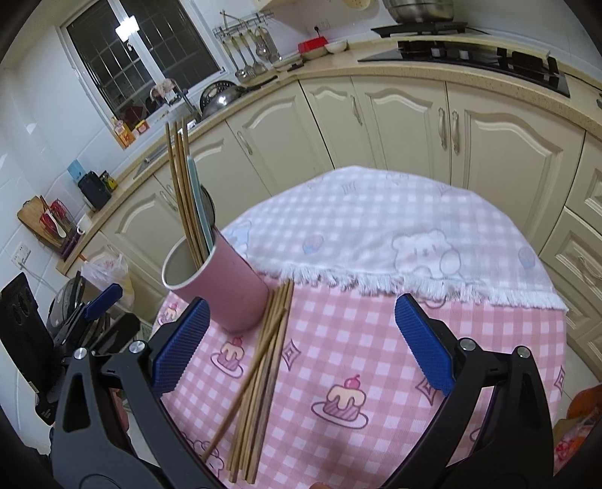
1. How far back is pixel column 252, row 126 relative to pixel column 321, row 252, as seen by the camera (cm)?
About 76.0 cm.
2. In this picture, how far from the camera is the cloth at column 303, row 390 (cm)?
About 19.0 cm.
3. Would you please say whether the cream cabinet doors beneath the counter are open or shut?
The cream cabinet doors beneath the counter are shut.
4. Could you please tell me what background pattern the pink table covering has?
The pink table covering has a checked gingham pattern.
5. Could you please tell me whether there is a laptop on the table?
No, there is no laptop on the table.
